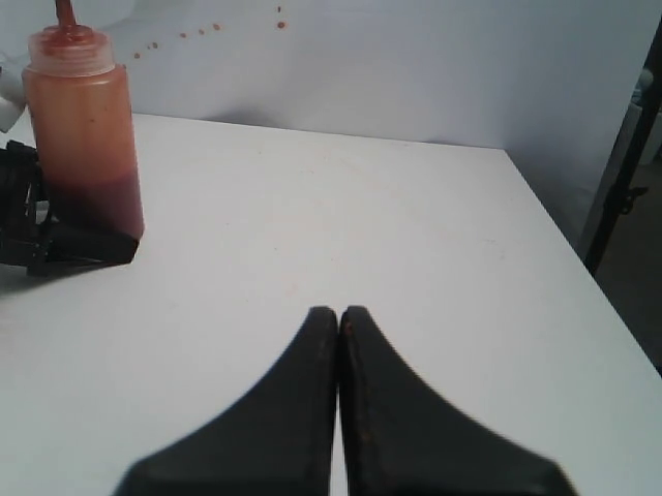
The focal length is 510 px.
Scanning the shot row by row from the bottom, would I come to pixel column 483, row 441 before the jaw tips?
yes
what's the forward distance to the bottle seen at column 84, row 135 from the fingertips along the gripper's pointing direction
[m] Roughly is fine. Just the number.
0.28
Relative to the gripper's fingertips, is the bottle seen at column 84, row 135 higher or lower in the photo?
higher
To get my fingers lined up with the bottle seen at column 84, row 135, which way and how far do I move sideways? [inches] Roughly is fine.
7 to the left
